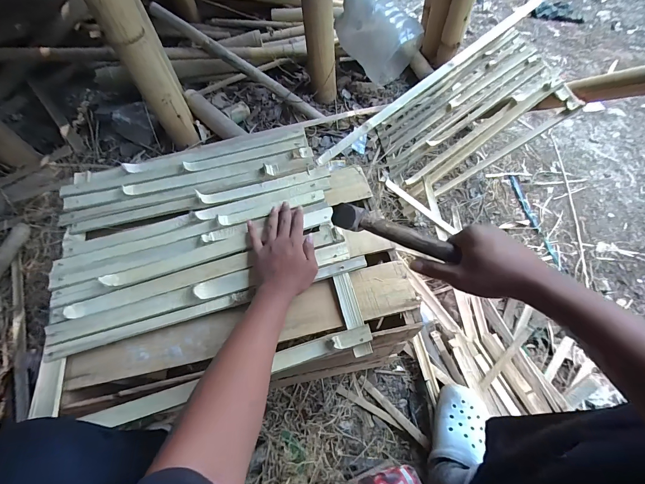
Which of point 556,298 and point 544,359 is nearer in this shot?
point 556,298

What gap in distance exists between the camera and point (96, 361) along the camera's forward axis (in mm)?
488

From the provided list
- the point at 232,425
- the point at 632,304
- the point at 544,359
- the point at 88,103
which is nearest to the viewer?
the point at 232,425

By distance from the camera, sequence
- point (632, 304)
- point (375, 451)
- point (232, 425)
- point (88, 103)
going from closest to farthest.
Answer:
point (232, 425) < point (375, 451) < point (632, 304) < point (88, 103)

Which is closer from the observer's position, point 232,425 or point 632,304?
point 232,425

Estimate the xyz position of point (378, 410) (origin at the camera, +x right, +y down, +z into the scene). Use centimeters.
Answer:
(13.7, 41.1, 75.8)

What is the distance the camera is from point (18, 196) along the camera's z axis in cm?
96.3

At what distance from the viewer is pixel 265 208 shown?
58.9 cm

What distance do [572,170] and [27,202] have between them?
70.73 inches

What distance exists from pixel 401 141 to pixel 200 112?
2.356 ft

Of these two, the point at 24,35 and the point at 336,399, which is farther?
the point at 24,35

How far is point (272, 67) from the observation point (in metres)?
1.181

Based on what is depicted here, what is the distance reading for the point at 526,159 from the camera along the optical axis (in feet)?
3.646

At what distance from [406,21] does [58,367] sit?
1.309m

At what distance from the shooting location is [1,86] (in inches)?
45.31

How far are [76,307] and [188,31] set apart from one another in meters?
0.974

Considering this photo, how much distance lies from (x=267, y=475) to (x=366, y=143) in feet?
3.391

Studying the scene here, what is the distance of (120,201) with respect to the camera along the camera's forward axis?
60.8 centimetres

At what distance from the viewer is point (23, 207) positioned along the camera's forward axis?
3.085 ft

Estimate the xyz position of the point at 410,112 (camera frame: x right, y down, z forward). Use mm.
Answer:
(324, -478, 1144)

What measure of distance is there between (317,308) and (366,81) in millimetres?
1058

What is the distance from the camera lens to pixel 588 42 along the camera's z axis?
146.0 cm

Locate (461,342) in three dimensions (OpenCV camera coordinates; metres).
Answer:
(0.337, 0.243, 0.752)
